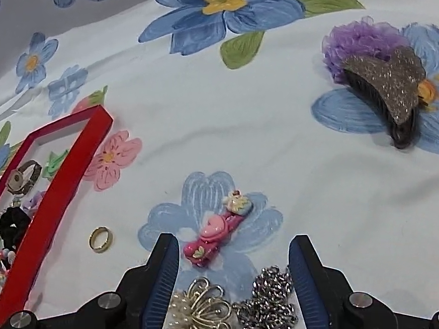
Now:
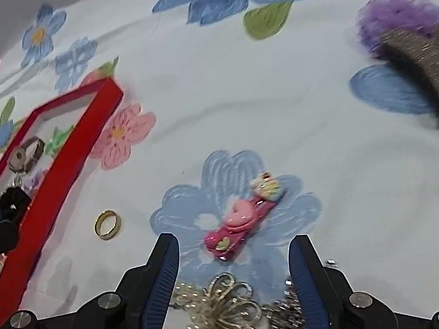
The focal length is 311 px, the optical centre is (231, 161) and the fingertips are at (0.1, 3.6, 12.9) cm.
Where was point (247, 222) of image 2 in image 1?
[219, 233]
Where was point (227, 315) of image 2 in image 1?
[203, 312]
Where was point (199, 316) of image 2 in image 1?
[179, 314]
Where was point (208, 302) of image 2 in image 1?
[187, 302]
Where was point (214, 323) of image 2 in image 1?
[192, 319]
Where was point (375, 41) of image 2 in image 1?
[337, 67]
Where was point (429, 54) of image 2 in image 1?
[383, 76]
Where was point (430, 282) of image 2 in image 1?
[383, 284]
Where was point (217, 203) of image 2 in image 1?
[195, 218]
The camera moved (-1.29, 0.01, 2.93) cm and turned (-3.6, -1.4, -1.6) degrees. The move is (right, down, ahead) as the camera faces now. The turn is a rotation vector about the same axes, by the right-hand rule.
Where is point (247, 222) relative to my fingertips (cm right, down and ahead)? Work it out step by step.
In image 1: (219, 233)
Lens distortion: small
Without the rotation = (219, 233) rotated by (3.6, 1.4, 1.6) degrees = (225, 212)
Shift in x = 225 - 247 = -22 px
Pixels from centre = 225 - 231 = -6 px
Depth = (focal length * move right - pixels from centre * move ahead) / shift = (311 * (-1.29) - (-6) * 2.93) / (-22) = (-401.19 - (-17.58)) / (-22) = -383.61 / (-22) = 17.4 cm
Right of the camera = (x - centre x) * depth / focal length = (247 - 231) * 17.4 / 311 = 0.9 cm
Down from the camera = (y - centre y) * depth / focal length = (222 - 161) * 17.4 / 311 = 3.4 cm
From the fingertips = (right, down, depth) - fingertips = (0.9, 3.4, 17.4) - (0.1, 3.6, 12.9) = (0.8, -0.2, 4.5) cm
Would closing now pinch that exact spot? no
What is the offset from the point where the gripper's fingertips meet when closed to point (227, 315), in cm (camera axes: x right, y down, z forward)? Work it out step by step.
In image 1: (203, 312)
Lens distortion: too large to triangulate
Depth ~ 14.9 cm
Right of the camera ~ -0.2 cm
Down from the camera ~ 8.0 cm
From the fingertips = (right, down, depth) - fingertips = (-0.2, 8.0, 14.9) - (0.1, 3.6, 12.9) = (-0.3, 4.4, 2.0) cm
Would closing now pinch that exact spot? no
